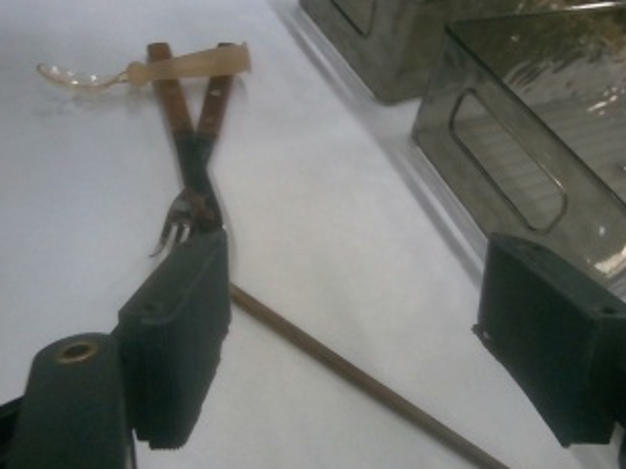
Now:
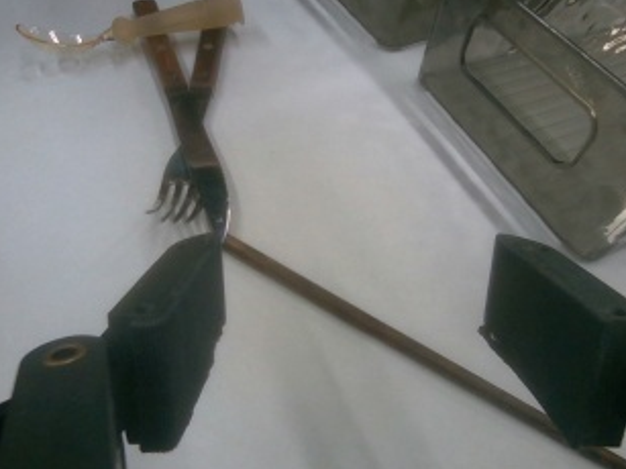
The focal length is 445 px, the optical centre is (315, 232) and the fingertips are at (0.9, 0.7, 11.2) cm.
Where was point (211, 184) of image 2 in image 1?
[210, 229]
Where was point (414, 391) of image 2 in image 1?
[388, 439]
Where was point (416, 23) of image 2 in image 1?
[412, 81]
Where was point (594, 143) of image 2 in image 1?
[564, 216]
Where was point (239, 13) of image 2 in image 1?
[247, 63]
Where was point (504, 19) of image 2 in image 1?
[488, 94]
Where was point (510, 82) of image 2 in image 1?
[495, 142]
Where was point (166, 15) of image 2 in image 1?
[179, 61]
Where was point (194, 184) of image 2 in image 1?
[195, 227]
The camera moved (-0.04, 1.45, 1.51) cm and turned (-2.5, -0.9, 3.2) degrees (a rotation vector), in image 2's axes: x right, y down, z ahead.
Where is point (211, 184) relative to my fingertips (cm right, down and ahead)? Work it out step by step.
In image 1: (210, 229)
Lens distortion: small
Without the rotation = (210, 229) rotated by (2.5, 0.9, -3.2) degrees = (217, 215)
Parallax in y = 215 − 184 = 31 px
Pixels from centre = 215 − 232 = -17 px
Depth = (focal length × move down − pixels from centre × move ahead) ÷ parallax = (445 × 1.45 − (-17) × 1.51) ÷ 31 = (645.25 − (-25.67)) ÷ 31 = 670.92 ÷ 31 = 21.6 cm
Right of the camera = (x − centre x) × depth ÷ focal length = (211 − 315) × 21.6 ÷ 445 = -5.0 cm
Down from the camera = (y − centre y) × depth ÷ focal length = (184 − 232) × 21.6 ÷ 445 = -2.3 cm
From the fingertips = (right, down, depth) − fingertips = (-5.0, -2.3, 21.6) − (0.9, 0.7, 11.2) = (-5.9, -3.0, 10.4) cm
If I closed now, would that point be between the fingertips? no
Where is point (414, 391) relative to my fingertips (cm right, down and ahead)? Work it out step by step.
In image 1: (388, 439)
Lens distortion: small
Without the rotation = (388, 439) rotated by (2.5, 0.9, -3.2) degrees = (404, 412)
Parallax in y = 412 − 391 = 21 px
Pixels from centre = 412 − 232 = 180 px
Depth = (focal length × move down − pixels from centre × move ahead) ÷ parallax = (445 × 1.45 − 180 × 1.51) ÷ 21 = (645.25 − 271.8) ÷ 21 = 373.45 ÷ 21 = 17.8 cm
Right of the camera = (x − centre x) × depth ÷ focal length = (414 − 315) × 17.8 ÷ 445 = 4.0 cm
Down from the camera = (y − centre y) × depth ÷ focal length = (391 − 232) × 17.8 ÷ 445 = 6.4 cm
From the fingertips = (right, down, depth) − fingertips = (4.0, 6.4, 17.8) − (0.9, 0.7, 11.2) = (3.1, 5.7, 6.6) cm
If I closed now, would that point be between the fingertips? no
